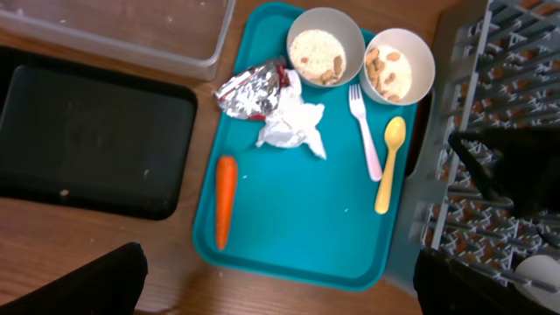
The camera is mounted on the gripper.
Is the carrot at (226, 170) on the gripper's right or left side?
Left!

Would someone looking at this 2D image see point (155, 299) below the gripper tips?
Yes.

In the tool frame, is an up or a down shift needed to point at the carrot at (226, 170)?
In the gripper frame, pointing straight at the carrot at (226, 170) requires the gripper to move down.

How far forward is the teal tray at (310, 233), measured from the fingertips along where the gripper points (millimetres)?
About 276 millimetres.

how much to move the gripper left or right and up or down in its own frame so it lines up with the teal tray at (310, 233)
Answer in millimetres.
The alignment correction needed for the teal tray at (310, 233) in the end effector's frame is 46 millimetres to the right and 227 millimetres down.

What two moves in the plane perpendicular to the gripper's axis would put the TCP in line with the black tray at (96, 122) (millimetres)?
You'd move 263 millimetres to the left and 59 millimetres down.

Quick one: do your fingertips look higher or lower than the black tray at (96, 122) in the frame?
The fingertips are lower in the frame.

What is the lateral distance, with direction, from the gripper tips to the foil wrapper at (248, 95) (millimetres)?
About 47 millimetres to the left.

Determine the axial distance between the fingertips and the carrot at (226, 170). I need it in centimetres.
28.2 centimetres in the pointing direction.

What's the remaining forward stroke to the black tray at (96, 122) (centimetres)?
About 31.2 centimetres, forward only.

